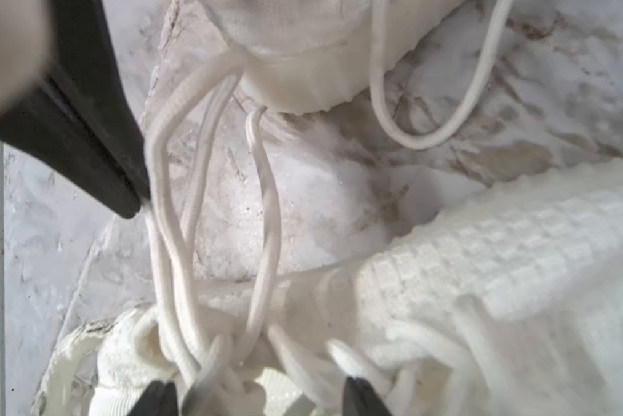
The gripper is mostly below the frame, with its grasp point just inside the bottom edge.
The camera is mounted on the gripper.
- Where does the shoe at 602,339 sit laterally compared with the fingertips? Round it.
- Close to 8 cm to the right.
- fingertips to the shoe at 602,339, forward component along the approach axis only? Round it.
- I'd say 1 cm.
